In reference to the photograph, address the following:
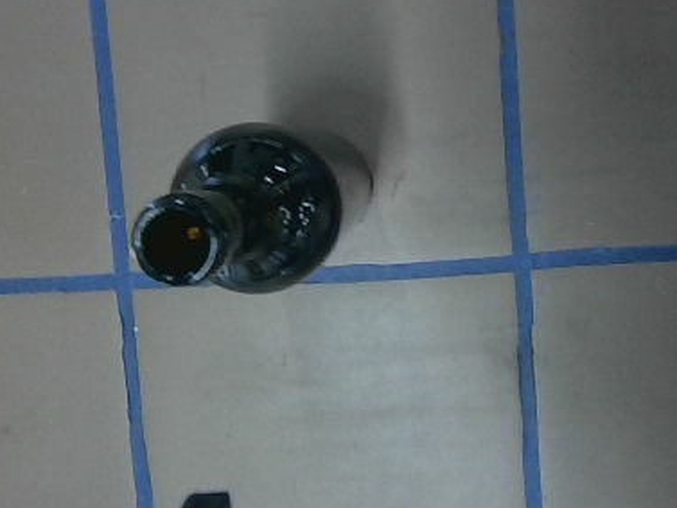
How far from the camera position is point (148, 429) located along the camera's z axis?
0.534 m

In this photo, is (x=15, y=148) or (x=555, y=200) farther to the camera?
(x=15, y=148)

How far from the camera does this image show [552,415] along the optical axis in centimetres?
49.5

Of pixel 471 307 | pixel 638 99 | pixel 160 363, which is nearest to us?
pixel 638 99

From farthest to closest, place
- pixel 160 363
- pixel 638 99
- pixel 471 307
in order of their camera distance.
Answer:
pixel 160 363, pixel 471 307, pixel 638 99

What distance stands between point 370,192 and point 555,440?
0.610 ft

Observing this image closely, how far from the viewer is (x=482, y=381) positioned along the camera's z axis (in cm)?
49.8

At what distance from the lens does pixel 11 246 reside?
0.530 metres

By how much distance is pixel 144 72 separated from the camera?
1.642 feet

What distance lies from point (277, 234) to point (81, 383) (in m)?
0.269

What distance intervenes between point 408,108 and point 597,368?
7.51 inches

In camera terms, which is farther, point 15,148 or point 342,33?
point 15,148

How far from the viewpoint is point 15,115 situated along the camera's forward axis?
516 millimetres

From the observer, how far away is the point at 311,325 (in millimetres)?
509

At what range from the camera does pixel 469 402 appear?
501 millimetres

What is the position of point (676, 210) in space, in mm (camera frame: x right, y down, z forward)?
(196, -25, 466)

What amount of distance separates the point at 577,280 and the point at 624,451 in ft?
0.353

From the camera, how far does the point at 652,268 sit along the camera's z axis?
47.3 cm

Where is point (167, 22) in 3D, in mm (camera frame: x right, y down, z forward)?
(-100, -137, 494)

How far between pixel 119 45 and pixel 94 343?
182 mm

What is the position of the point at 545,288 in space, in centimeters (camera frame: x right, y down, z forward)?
(12.2, 2.0, 48.4)

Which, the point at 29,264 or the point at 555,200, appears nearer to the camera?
the point at 555,200

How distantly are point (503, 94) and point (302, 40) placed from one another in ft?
0.399
